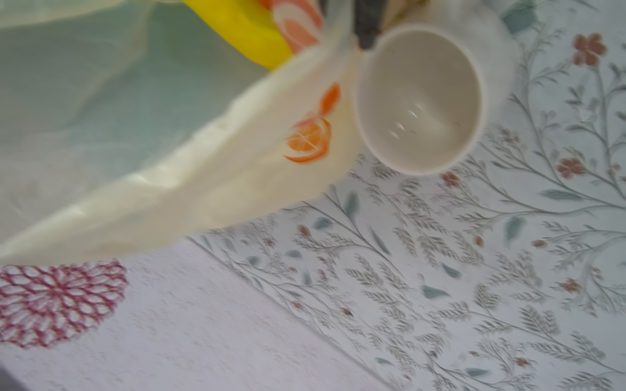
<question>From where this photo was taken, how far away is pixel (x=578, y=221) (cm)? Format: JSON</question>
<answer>{"value_cm": 24.4}</answer>
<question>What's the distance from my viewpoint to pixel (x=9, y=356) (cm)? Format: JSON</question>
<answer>{"value_cm": 46.2}</answer>
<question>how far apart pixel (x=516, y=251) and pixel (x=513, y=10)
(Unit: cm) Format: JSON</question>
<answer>{"value_cm": 18.1}</answer>
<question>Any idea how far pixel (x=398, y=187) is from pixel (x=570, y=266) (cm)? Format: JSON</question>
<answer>{"value_cm": 16.1}</answer>
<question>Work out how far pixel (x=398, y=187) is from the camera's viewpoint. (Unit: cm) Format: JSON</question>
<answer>{"value_cm": 32.1}</answer>
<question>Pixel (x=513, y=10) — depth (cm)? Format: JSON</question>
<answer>{"value_cm": 21.6}</answer>
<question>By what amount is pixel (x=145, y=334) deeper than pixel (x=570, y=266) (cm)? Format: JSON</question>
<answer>{"value_cm": 25.2}</answer>
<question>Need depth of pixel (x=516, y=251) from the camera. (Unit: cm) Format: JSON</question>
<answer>{"value_cm": 28.3}</answer>
